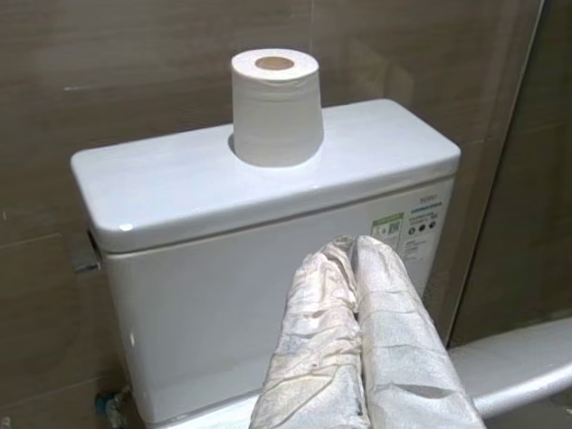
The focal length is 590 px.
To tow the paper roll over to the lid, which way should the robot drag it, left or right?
left
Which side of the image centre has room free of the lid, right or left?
right
